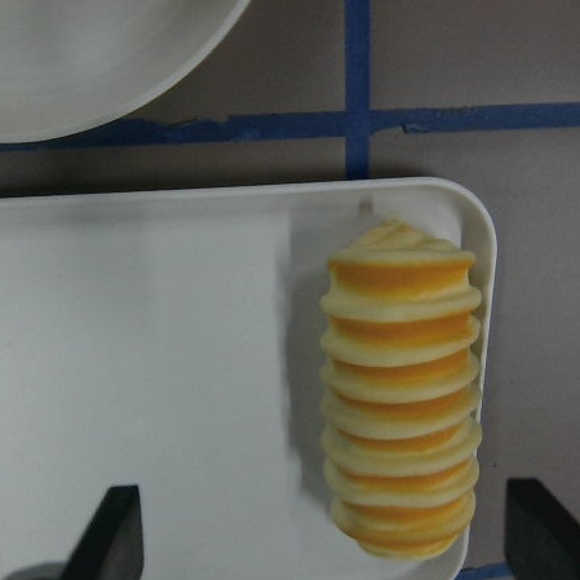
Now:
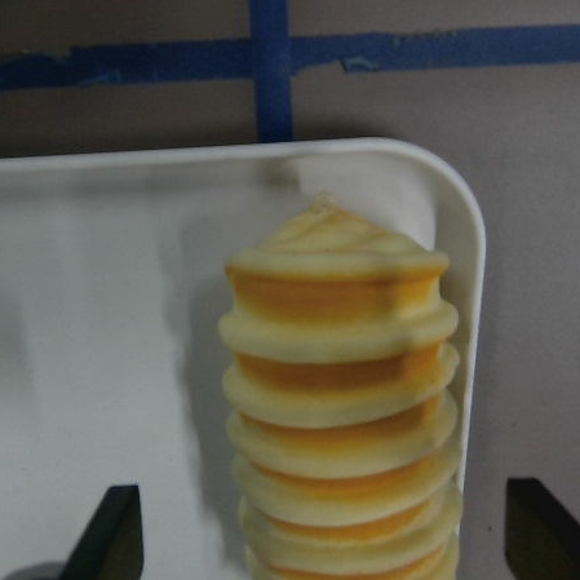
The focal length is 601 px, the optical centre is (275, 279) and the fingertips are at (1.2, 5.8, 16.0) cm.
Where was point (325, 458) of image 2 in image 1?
[396, 389]
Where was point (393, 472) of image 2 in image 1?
[440, 399]
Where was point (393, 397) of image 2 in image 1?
[441, 346]
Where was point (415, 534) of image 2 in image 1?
[452, 448]
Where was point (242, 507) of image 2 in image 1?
[325, 436]
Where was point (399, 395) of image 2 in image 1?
[445, 345]
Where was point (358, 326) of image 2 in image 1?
[420, 298]
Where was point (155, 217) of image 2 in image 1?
[274, 229]
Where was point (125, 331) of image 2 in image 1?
[248, 310]
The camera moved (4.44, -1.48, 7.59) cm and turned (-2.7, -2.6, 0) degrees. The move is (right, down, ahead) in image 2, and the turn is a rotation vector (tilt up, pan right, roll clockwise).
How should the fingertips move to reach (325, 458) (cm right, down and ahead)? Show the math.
Match in image 1: (396, 389)
Lens distortion: small
With the camera's turn undone = (396, 389) rotated by (2.7, 2.6, 0) degrees = (424, 361)
Parallax in x = 424 - 325 = 99 px
Pixels from centre = 424 - 275 = 149 px
Depth = (focal length * move right - pixels from centre * move ahead) / parallax = (601 * 4.44 - 149 * 7.59) / 99 = (2668.44 - 1130.91) / 99 = 1537.53 / 99 = 15.5 cm
Right of the camera = (x - centre x) * depth / focal length = (325 - 275) * 15.5 / 601 = 1.3 cm
Down from the camera = (y - centre y) * depth / focal length = (458 - 279) * 15.5 / 601 = 4.6 cm
Offset = (right, down, depth) - fingertips = (1.3, 4.6, 15.5) - (1.2, 5.8, 16.0) = (0.1, -1.2, -0.5) cm
Between the fingers? maybe
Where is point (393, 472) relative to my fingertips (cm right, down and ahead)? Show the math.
Match in image 1: (440, 399)
Lens distortion: small
With the camera's turn undone = (440, 399) rotated by (2.7, 2.6, 0) degrees = (468, 371)
Parallax in y = 371 - 472 = -101 px
Pixels from centre = 371 - 279 = 92 px
Depth = (focal length * move down - pixels from centre * move ahead) / parallax = (601 * (-1.48) - 92 * 7.59) / (-101) = (-889.48 - 698.28) / (-101) = -1587.76 / (-101) = 15.7 cm
Right of the camera = (x - centre x) * depth / focal length = (393 - 275) * 15.7 / 601 = 3.1 cm
Down from the camera = (y - centre y) * depth / focal length = (472 - 279) * 15.7 / 601 = 5.0 cm
Offset = (right, down, depth) - fingertips = (3.1, 5.0, 15.7) - (1.2, 5.8, 16.0) = (1.9, -0.8, -0.3) cm
Between the fingers? yes
